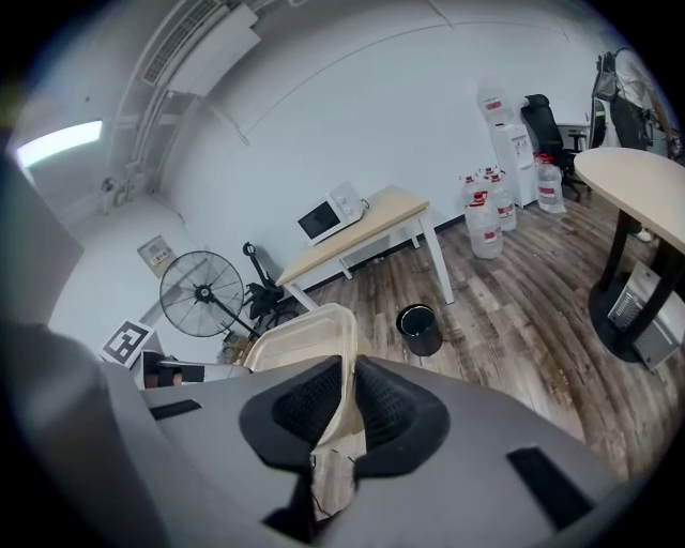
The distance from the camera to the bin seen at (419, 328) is 1.09 m.
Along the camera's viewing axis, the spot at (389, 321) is 1.35 m out.
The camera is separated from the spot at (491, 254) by 1.12 m.
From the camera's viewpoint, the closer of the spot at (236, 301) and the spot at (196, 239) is the spot at (236, 301).
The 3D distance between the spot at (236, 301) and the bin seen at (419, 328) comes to 1.76 m.
